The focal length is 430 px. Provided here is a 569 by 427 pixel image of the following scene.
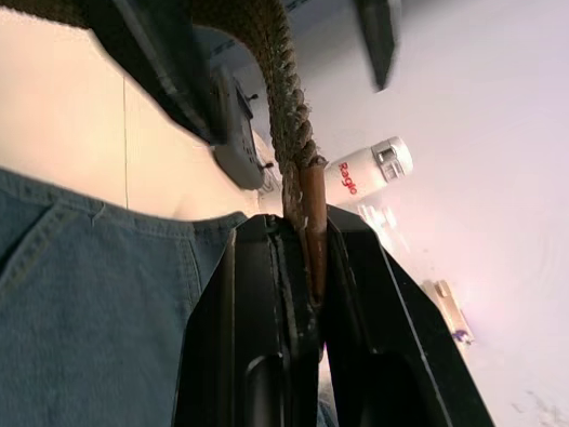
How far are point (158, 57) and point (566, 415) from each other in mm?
590

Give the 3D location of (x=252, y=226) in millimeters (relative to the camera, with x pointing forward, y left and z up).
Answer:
(76, 6, -2)

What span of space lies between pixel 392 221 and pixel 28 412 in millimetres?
547

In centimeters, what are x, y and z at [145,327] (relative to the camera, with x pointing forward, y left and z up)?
(27.1, 9.1, -7.4)

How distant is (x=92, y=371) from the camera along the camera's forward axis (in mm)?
217

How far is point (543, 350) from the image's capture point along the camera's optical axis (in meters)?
0.53

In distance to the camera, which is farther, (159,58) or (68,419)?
(68,419)

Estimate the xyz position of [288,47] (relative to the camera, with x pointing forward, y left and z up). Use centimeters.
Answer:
(11.1, -0.1, 4.4)

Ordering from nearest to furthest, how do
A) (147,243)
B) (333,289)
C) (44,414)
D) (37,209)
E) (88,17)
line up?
(333,289) < (88,17) < (44,414) < (37,209) < (147,243)

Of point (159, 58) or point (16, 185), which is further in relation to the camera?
point (16, 185)

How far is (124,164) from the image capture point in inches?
14.00

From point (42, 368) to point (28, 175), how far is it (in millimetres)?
116

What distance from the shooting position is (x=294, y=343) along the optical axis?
6.2cm

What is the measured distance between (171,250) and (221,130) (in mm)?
238

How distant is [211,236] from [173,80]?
297mm

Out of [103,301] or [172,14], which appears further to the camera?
[103,301]

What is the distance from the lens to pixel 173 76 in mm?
107

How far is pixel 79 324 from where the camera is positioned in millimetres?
223

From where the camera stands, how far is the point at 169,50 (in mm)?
105

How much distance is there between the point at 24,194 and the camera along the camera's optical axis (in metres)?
0.23

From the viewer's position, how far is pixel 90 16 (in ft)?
0.32

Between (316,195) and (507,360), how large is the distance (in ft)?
1.85

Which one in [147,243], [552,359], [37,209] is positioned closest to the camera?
[37,209]
